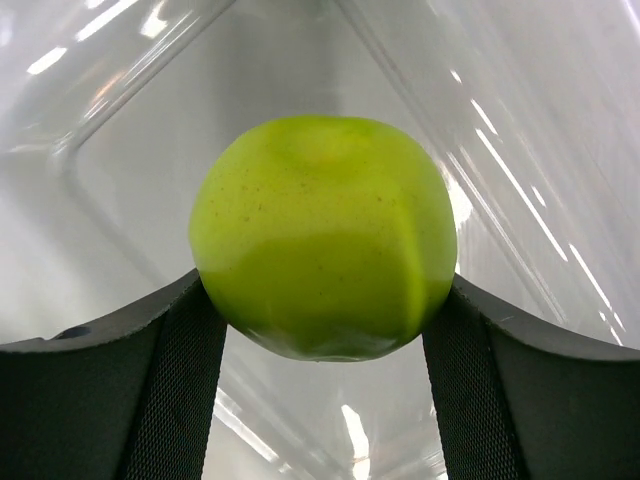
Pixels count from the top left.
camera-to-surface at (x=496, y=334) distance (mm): 81
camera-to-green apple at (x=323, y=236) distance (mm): 88
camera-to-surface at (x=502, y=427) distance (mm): 78
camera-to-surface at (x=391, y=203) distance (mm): 89
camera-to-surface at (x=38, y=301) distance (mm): 240
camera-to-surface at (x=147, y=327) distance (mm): 83
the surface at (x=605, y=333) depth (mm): 233
